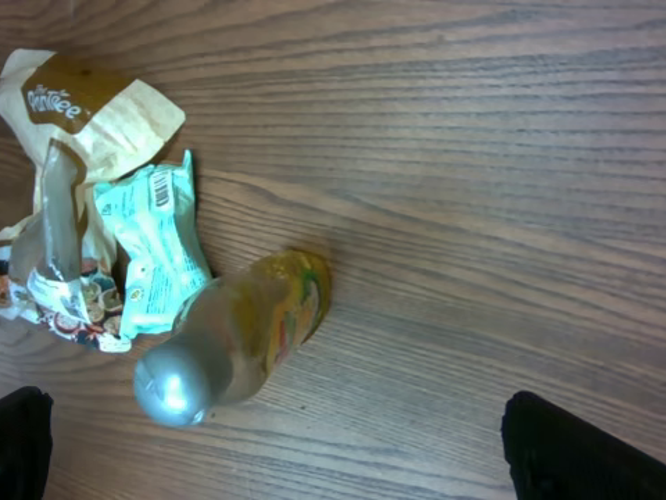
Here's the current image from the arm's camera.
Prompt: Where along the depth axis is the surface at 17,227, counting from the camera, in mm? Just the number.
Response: 332

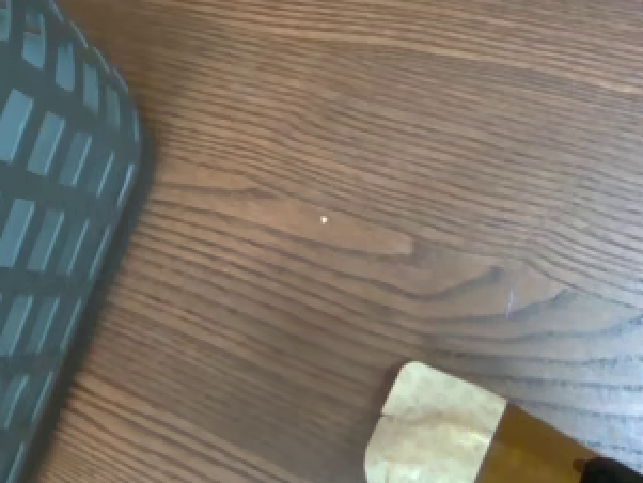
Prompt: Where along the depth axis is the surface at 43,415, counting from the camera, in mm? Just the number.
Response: 322

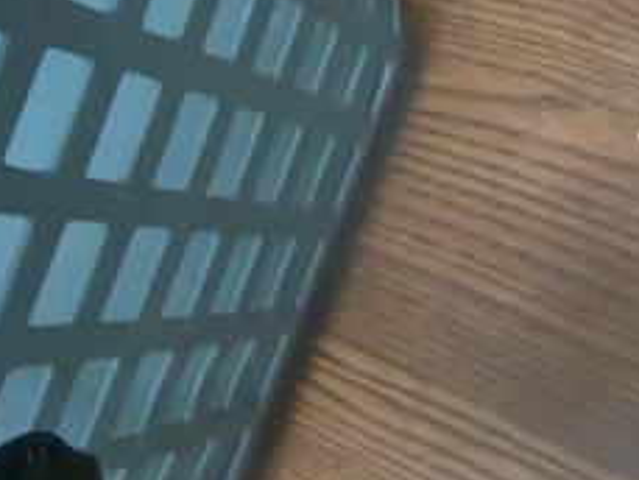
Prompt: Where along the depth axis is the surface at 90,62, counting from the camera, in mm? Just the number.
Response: 206

